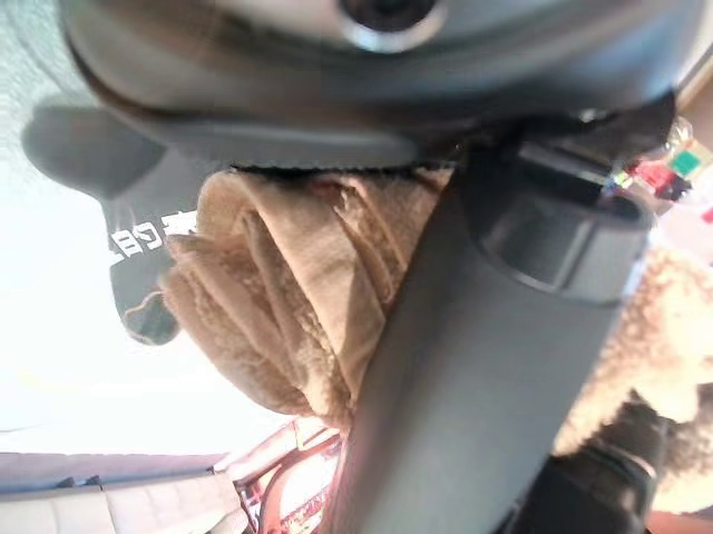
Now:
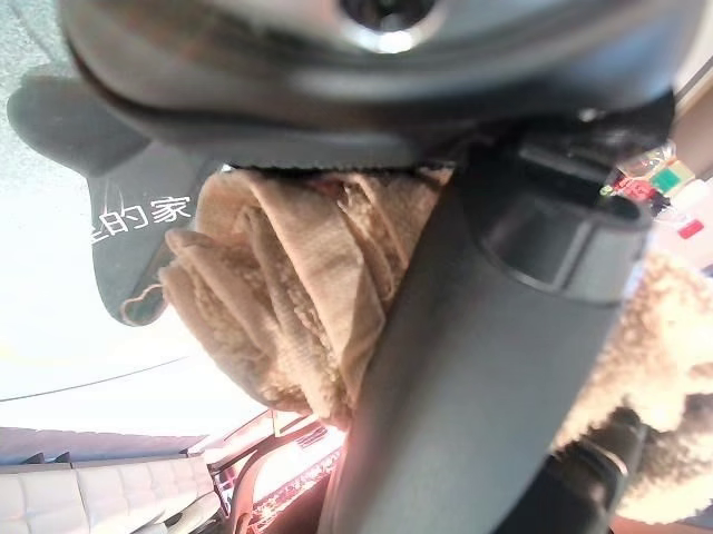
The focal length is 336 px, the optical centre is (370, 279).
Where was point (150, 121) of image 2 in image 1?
on the gripper
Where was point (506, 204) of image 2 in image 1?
on the gripper
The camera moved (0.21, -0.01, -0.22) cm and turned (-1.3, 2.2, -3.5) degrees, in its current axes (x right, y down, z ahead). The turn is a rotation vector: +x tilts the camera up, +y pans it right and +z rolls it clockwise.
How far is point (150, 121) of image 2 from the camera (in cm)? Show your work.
Match in image 1: it moves with the camera, so can't triangulate
Depth by eye ≈ 5.7 cm
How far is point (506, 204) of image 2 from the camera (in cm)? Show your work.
Match in image 1: it moves with the camera, so can't triangulate
Depth by eye ≈ 5.1 cm
